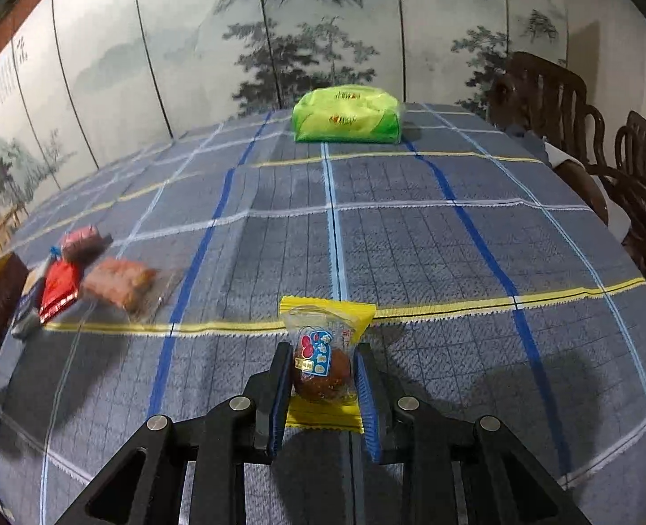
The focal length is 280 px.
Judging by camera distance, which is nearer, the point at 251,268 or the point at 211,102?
the point at 251,268

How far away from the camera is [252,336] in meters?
0.143

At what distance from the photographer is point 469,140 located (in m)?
0.326

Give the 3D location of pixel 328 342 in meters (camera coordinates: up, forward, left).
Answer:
(-0.032, 0.106, -0.002)

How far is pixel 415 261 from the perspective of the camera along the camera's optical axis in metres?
0.170

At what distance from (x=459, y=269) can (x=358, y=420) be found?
112 millimetres

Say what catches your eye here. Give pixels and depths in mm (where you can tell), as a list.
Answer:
- yellow-edged snack packet (323, 356): 104 mm
- blue checked tablecloth (411, 253): 175 mm
- red packet (58, 290)
- green tissue pack (348, 115): 300 mm

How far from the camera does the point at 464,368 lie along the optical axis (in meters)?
0.115

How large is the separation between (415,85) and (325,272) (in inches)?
43.33

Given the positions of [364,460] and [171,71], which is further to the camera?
[171,71]

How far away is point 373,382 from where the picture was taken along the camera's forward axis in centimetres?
8.7

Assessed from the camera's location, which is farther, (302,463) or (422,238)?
(422,238)

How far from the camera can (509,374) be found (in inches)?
4.22

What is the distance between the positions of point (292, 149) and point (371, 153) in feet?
0.327

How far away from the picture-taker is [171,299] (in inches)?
6.60

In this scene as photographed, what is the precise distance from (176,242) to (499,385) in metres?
0.251

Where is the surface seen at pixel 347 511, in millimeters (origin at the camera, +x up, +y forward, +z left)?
(-98, 76, -10)

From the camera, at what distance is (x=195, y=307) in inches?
6.34
